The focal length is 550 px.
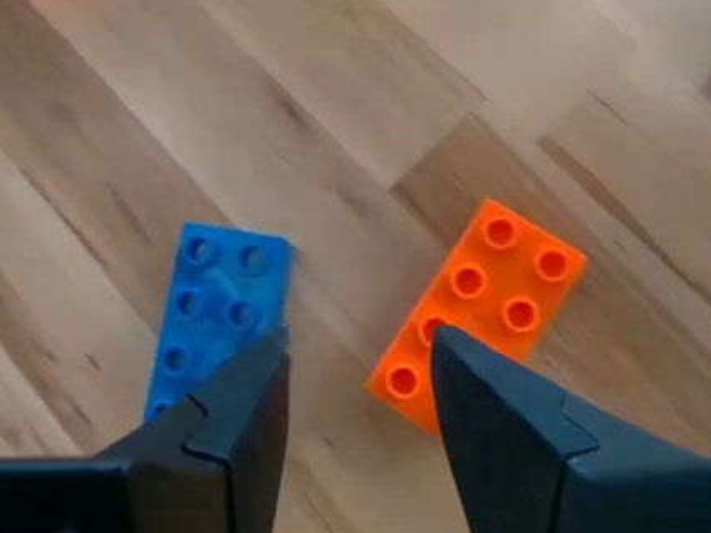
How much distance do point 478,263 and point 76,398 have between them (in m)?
0.137

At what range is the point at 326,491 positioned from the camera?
0.552 feet

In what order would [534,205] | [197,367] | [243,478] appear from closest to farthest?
[243,478] → [197,367] → [534,205]

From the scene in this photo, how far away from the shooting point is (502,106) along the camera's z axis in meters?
0.178

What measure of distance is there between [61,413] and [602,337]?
175mm

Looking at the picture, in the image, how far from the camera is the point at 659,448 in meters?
0.064

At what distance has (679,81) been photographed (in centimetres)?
17.6

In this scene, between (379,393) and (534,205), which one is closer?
(379,393)

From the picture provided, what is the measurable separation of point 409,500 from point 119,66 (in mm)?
176

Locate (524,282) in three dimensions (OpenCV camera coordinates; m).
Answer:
(0.046, 0.004, 0.152)

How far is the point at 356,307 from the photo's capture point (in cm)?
17.4

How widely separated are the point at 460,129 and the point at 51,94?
14.6 cm

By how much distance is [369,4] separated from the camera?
0.185 meters

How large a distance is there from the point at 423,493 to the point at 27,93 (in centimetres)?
19.4

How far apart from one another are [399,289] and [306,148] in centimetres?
5.6

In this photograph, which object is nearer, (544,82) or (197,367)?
(197,367)

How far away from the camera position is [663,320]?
0.169 metres

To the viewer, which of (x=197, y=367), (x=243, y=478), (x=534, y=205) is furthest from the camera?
(x=534, y=205)

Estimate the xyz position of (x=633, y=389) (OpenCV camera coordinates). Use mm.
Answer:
(82, 36, 167)

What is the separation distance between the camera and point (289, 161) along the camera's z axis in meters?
0.181

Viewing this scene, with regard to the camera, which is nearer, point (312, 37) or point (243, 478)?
point (243, 478)

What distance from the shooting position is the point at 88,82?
7.40 inches

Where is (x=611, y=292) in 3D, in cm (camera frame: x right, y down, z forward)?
(7.7, 0.8, 17.0)
